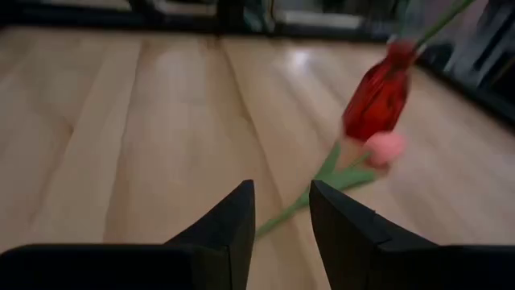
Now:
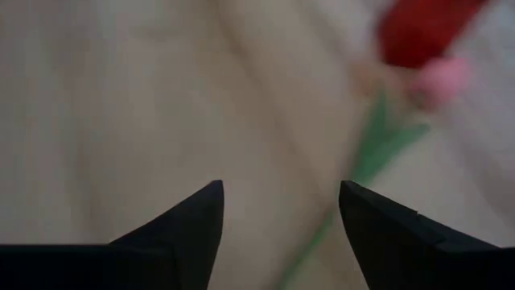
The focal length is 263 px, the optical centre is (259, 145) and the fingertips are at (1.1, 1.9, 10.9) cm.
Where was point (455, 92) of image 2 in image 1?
[391, 153]
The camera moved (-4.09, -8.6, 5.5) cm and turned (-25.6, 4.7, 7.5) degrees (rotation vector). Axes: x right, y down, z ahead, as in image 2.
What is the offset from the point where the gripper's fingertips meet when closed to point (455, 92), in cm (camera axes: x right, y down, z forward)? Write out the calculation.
Same point in image 1: (391, 153)
Lens distortion: small
With the camera's turn undone = (391, 153) rotated by (25.6, -4.7, -7.5) degrees = (369, 13)
Disparity in x = 369 - 455 = -86 px
Pixels from centre = 369 - 259 = 110 px
Depth = (focal length * move right - pixels from centre * move ahead) / disparity = (263 * (-4.09) - 110 * 5.5) / (-86) = (-1075.67 - 605) / (-86) = -1680.67 / (-86) = 19.5 cm
Right of the camera ~ 14.7 cm
Down from the camera ~ -4.0 cm
Offset = (right, down, depth) - fingertips = (14.7, -4.0, 19.5) - (1.1, 1.9, 10.9) = (13.6, -5.9, 8.6) cm
Between the fingers? no
